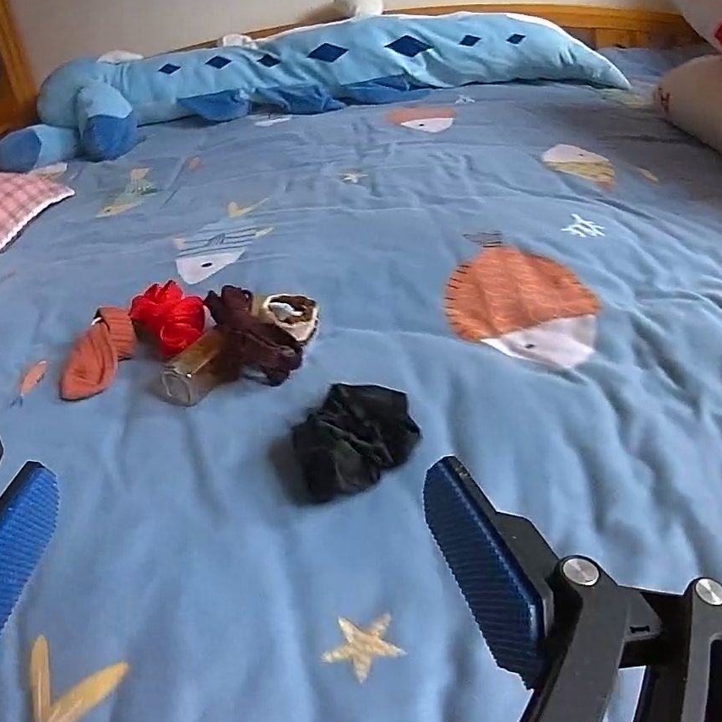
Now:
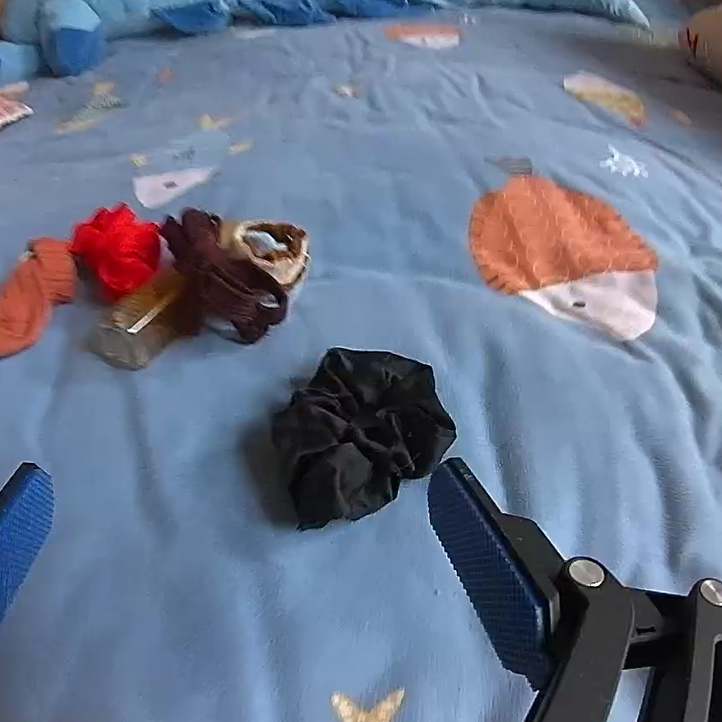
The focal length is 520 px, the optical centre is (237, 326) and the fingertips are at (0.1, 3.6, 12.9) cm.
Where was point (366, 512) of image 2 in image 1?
[358, 490]
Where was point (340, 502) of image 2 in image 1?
[340, 481]
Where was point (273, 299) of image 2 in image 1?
[292, 352]
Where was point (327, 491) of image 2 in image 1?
[330, 475]
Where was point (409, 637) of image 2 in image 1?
[392, 576]
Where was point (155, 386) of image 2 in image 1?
[205, 416]
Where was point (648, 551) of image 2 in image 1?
[577, 518]
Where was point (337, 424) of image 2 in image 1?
[338, 433]
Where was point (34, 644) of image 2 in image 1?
[115, 598]
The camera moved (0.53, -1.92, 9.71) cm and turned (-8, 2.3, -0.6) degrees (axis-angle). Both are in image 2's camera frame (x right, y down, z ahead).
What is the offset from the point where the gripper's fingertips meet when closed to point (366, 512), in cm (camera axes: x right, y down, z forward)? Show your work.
Match in image 1: (358, 490)
Lens distortion: large, but it has little effect on this depth
With the camera's turn undone = (358, 490) rotated by (8, -2.3, 0.6) degrees = (331, 413)
Disparity in y = 413 − 512 = -99 px
Pixels from centre = 413 − 326 = 87 px
Depth = (focal length × move down − pixels from centre × move ahead) ÷ disparity = (520 × (-1.92) − 87 × 9.71) ÷ (-99) = (-998.4 − 844.77) ÷ (-99) = -1843.17 ÷ (-99) = 18.6 cm
Right of the camera ≈ 4.9 cm
Down from the camera ≈ 7.1 cm
Offset = (right, down, depth) − fingertips = (4.9, 7.1, 18.6) − (0.1, 3.6, 12.9) = (4.8, 3.5, 5.7) cm
Between the fingers? no
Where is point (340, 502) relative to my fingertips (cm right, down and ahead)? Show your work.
Match in image 1: (340, 481)
Lens distortion: small
With the camera's turn undone = (340, 481) rotated by (8, -2.3, 0.6) degrees = (314, 405)
Disparity in y = 405 − 502 = -97 px
Pixels from centre = 405 − 326 = 79 px
Depth = (focal length × move down − pixels from centre × move ahead) ÷ disparity = (520 × (-1.92) − 79 × 9.71) ÷ (-97) = (-998.4 − 767.09) ÷ (-97) = -1765.49 ÷ (-97) = 18.2 cm
Right of the camera ≈ 3.8 cm
Down from the camera ≈ 6.4 cm
Offset = (right, down, depth) − fingertips = (3.8, 6.4, 18.2) − (0.1, 3.6, 12.9) = (3.7, 2.8, 5.3) cm
Between the fingers? no
